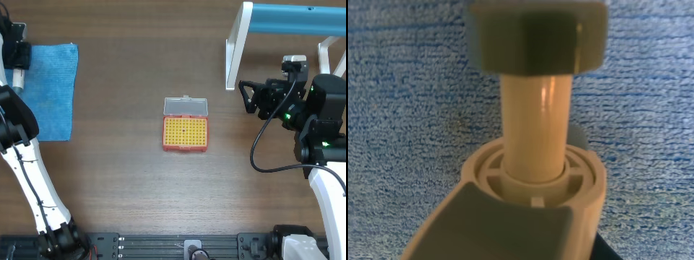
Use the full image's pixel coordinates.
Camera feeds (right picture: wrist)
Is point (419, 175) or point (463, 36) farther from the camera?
point (419, 175)

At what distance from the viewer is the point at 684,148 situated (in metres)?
0.10

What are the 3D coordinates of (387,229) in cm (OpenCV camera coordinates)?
(-8.0, 5.9, 13.9)

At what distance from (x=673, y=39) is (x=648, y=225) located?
88 millimetres

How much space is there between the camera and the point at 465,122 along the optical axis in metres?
0.11

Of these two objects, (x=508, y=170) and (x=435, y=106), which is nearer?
(x=508, y=170)

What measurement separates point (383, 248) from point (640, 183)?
0.15m

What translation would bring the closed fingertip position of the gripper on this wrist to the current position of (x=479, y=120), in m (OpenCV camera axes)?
(-0.020, -0.041, 0.014)

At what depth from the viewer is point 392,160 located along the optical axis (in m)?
0.12

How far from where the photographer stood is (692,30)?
0.09 meters

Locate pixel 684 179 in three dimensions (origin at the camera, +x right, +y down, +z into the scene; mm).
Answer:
(77, 23, 108)

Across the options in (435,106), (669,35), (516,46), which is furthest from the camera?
(435,106)

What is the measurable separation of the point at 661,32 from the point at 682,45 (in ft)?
0.03

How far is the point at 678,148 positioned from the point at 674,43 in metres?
0.04

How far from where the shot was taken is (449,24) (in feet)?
0.33

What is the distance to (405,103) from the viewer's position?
11.3cm

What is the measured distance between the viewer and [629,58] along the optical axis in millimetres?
95

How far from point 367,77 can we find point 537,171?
0.310 feet

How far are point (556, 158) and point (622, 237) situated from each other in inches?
3.05

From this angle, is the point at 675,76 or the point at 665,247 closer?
the point at 675,76

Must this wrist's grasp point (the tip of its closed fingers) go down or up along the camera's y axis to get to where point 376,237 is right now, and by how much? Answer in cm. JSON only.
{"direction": "down", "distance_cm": 3.0}

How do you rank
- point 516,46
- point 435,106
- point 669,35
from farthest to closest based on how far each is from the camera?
point 435,106 > point 669,35 > point 516,46

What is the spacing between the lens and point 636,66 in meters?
0.10

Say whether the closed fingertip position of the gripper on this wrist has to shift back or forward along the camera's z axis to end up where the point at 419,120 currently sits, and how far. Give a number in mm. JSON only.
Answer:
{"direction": "forward", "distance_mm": 18}

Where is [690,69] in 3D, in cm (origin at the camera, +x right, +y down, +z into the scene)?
(6.9, -2.4, 9.4)

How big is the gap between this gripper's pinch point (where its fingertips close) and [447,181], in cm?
4.9

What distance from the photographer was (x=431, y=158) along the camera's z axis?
120 mm
